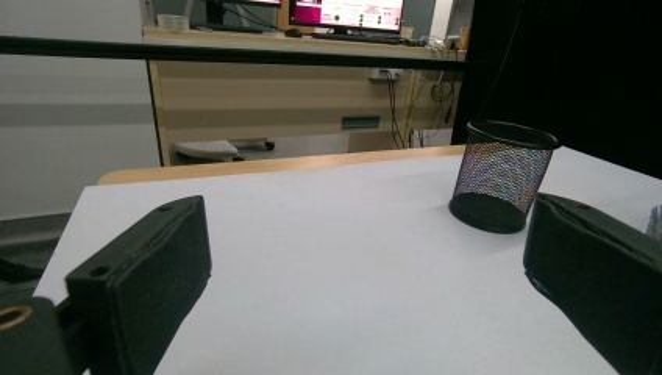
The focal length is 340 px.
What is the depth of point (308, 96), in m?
1.497
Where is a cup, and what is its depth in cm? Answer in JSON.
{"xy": [509, 150], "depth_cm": 31.8}
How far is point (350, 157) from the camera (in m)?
0.573
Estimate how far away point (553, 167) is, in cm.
55.5
